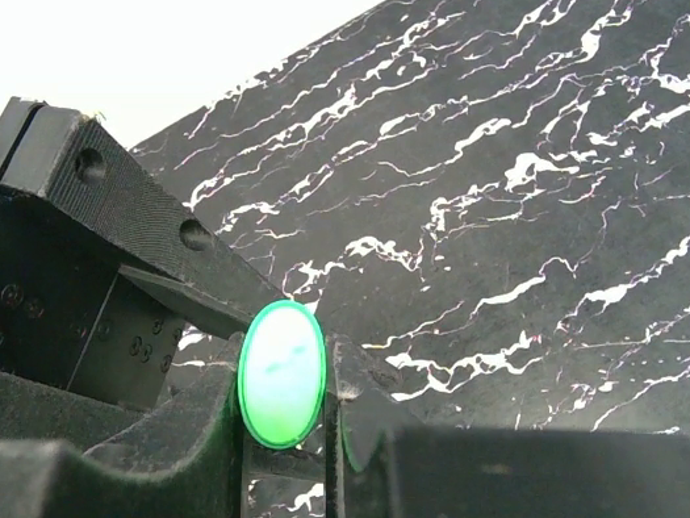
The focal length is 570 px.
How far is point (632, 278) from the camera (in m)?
0.41
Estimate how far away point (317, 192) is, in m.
0.53
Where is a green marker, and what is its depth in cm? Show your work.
Location: (284, 367)
Opposite edges: (282, 301), (282, 448)
Span in the image = 448 − 301 = 147 px
Physical span ≈ 2.6 cm
Depth = focal length × physical span ÷ span in the image = 570 × 2.6 ÷ 147 = 10.1 cm
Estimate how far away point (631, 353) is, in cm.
39.4
